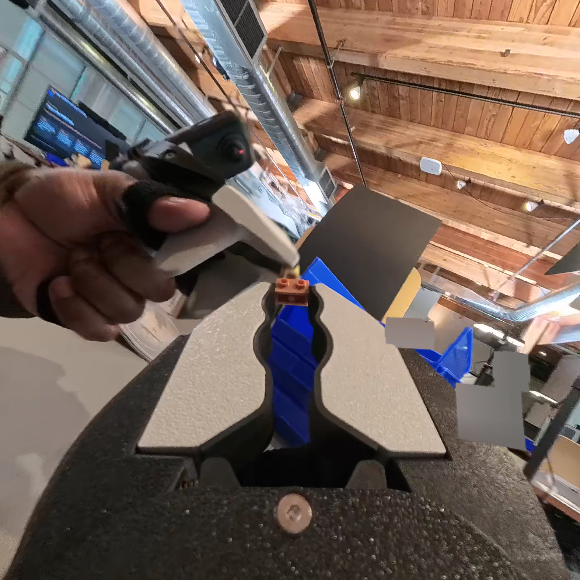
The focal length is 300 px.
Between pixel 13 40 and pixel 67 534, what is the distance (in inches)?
301.54

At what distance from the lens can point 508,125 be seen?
3027 millimetres

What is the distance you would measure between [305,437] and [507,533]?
31.5 centimetres

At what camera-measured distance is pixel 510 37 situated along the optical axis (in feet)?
7.308

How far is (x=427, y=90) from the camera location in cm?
302.6

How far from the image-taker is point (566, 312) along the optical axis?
4802mm

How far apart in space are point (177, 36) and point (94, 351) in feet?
19.095

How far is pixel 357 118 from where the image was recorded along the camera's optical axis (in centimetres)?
400.9

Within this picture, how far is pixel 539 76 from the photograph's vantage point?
2.096 m

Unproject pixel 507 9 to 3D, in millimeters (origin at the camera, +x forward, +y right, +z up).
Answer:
(2196, 1530, 1955)

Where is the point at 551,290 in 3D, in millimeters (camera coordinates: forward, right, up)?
(4906, 4374, -39)

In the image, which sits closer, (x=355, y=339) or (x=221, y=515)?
(x=221, y=515)

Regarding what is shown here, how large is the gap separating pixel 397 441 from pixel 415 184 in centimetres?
538.0

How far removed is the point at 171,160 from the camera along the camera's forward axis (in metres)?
0.164

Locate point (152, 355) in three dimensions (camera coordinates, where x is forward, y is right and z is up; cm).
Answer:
(38.9, -18.1, -8.9)

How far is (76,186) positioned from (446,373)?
35.7 centimetres

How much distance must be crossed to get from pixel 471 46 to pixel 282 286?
10.312 ft

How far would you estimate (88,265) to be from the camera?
17.1cm

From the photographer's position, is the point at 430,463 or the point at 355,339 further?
the point at 355,339

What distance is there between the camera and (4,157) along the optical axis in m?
3.938
